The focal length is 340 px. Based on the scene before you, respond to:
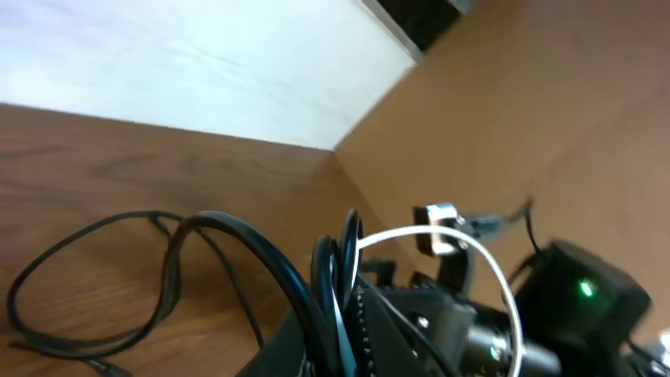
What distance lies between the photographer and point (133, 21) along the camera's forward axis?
0.411 m

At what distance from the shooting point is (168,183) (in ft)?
1.640

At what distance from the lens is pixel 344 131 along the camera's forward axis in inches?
39.69

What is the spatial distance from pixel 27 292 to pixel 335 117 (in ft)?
2.377

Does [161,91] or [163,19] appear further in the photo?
[161,91]

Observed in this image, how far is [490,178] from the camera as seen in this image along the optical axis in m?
0.832

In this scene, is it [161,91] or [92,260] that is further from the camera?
[161,91]

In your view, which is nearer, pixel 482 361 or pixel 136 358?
pixel 482 361

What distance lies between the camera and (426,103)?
2.970 ft

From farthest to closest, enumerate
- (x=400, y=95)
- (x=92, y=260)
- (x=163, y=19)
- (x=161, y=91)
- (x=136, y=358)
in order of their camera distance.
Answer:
(x=400, y=95)
(x=161, y=91)
(x=163, y=19)
(x=92, y=260)
(x=136, y=358)

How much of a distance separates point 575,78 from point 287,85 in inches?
24.64

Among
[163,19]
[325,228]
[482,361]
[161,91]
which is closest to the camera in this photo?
[482,361]

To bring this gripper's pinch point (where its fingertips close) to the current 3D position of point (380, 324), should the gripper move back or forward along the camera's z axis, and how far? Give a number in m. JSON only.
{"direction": "back", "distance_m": 0.023}

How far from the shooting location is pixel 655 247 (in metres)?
0.686

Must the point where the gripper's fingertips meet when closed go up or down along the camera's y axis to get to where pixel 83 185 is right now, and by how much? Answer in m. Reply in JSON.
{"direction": "up", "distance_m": 0.037}

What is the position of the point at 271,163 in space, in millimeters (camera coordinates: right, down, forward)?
(-145, -56, 753)

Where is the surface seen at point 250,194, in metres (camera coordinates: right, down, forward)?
(-0.160, 0.010, 0.628)

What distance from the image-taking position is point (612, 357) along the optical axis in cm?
23.9

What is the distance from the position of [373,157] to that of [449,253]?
0.735 meters

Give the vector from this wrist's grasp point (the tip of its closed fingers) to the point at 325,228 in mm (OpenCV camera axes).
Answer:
(-26, 52, 642)

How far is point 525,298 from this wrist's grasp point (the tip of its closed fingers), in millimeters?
233

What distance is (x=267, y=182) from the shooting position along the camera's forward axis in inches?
27.37

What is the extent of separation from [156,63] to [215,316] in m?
0.353

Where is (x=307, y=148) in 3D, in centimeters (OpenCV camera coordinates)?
(-8.4, -11.4, 95.2)

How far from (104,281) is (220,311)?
134mm

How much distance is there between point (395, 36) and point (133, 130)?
1.860 ft

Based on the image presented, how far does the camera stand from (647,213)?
2.262 feet
